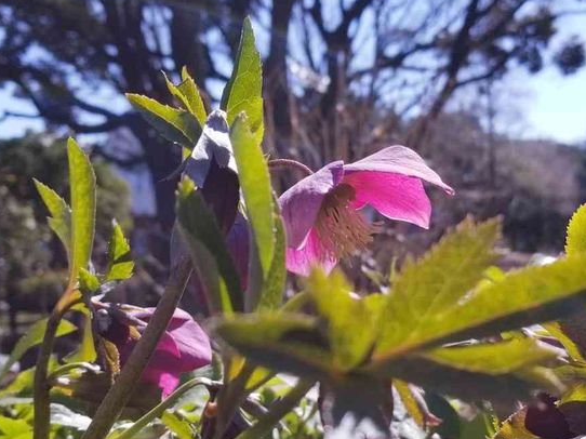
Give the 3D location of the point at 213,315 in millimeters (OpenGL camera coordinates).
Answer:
(-20, -24, -211)

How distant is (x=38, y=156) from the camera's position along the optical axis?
8.04 m

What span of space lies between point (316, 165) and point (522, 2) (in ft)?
25.4

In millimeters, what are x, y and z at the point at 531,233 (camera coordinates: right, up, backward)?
(3557, -200, -12560)

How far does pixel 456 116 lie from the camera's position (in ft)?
36.0

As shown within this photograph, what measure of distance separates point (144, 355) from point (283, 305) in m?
0.05

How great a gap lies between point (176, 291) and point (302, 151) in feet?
10.0

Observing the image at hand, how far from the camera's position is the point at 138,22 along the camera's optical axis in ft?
29.2

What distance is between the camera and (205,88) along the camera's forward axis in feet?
23.3

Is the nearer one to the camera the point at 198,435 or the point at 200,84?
the point at 198,435

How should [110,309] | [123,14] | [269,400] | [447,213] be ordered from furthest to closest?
[123,14] > [447,213] > [269,400] > [110,309]

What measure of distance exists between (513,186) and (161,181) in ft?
39.3

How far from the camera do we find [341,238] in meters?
0.30

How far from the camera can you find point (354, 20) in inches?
380

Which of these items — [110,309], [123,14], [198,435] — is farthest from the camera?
[123,14]

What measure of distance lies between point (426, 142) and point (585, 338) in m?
3.94

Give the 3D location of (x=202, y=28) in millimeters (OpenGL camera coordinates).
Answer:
(-912, 1938, -8862)

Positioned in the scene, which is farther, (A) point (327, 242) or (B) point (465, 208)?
(B) point (465, 208)

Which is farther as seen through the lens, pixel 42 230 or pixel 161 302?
pixel 42 230

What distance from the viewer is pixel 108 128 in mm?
8808

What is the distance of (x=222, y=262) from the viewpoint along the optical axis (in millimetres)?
207

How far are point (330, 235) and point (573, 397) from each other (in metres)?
0.10

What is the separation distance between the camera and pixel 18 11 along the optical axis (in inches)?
338
